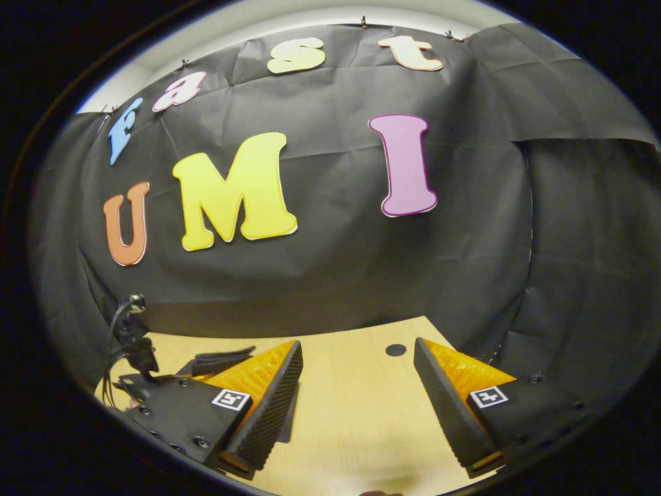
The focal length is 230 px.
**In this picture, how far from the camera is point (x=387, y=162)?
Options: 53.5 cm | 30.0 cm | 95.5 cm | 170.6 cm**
53.5 cm

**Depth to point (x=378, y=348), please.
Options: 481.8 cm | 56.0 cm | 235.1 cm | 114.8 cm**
56.0 cm

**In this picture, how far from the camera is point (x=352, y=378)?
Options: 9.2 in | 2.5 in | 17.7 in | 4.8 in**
17.7 in

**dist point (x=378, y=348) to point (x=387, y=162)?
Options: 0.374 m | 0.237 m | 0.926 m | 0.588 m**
0.588 m

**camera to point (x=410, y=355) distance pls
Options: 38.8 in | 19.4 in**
19.4 in

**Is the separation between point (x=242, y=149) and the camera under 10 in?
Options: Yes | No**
No

